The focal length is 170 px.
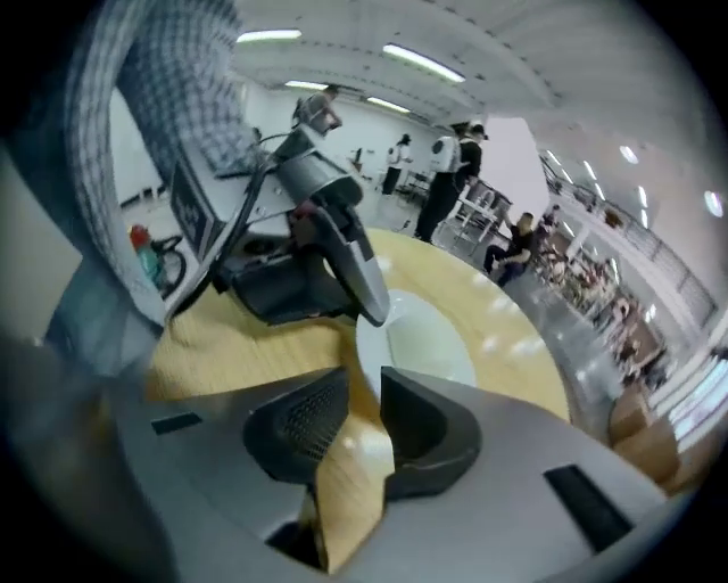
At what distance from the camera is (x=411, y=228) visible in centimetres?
269.4

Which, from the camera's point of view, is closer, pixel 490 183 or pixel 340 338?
pixel 340 338

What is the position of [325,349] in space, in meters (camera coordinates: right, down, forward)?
(-0.035, 0.057, 0.150)

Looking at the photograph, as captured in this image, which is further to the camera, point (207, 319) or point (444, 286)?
point (444, 286)

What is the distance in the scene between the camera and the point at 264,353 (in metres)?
0.130

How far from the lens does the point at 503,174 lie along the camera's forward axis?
275.7 centimetres

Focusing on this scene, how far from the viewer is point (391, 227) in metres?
2.475

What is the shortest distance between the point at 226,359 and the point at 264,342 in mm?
36

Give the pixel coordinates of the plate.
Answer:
[423, 342]

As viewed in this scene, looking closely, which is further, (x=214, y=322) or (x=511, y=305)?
(x=511, y=305)

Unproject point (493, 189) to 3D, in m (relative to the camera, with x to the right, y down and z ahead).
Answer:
(2.792, -2.088, 2.938)

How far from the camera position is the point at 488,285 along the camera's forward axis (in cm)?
33.6

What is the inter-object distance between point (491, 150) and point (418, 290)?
4.267m

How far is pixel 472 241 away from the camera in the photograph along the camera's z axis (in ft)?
8.627

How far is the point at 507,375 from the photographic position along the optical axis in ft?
0.570

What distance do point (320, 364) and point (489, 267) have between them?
2642mm

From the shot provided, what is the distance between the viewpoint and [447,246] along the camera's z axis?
2.590 m

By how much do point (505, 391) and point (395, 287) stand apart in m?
0.199
